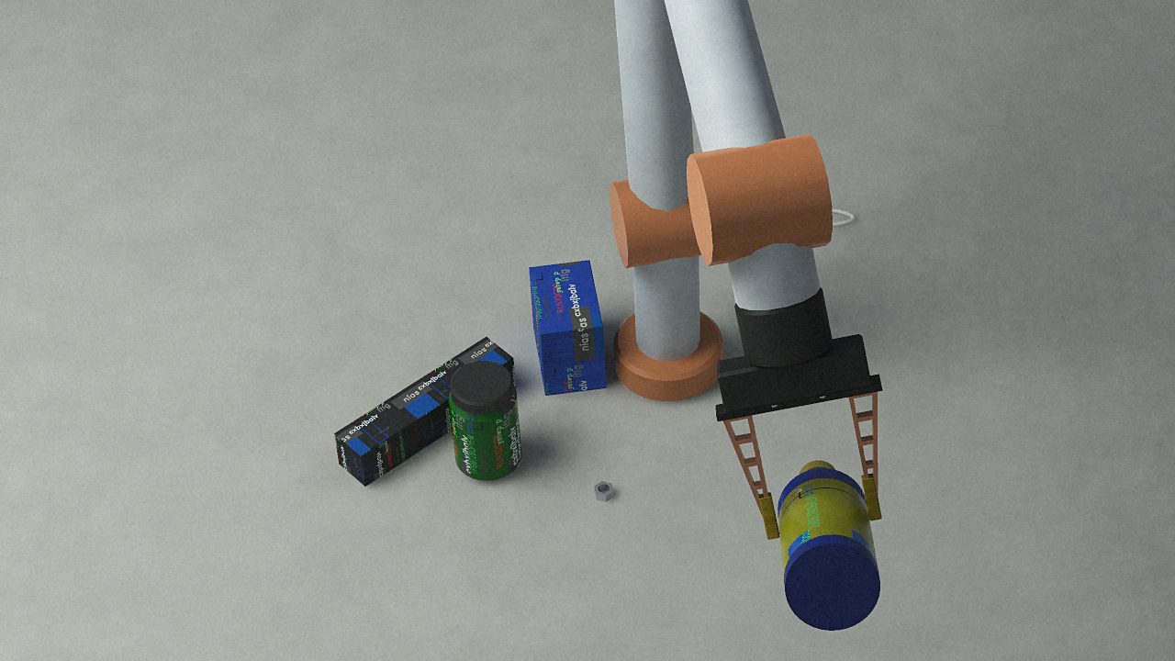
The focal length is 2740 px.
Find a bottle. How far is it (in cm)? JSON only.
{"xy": [827, 548], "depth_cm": 186.5}
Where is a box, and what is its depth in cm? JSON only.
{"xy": [567, 328], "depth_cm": 250.7}
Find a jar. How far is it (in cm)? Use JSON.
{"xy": [485, 420], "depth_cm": 242.7}
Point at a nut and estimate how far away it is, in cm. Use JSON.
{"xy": [601, 487], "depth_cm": 247.1}
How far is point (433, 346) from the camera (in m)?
2.615
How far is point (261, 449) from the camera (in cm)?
252.8
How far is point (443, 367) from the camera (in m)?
2.534
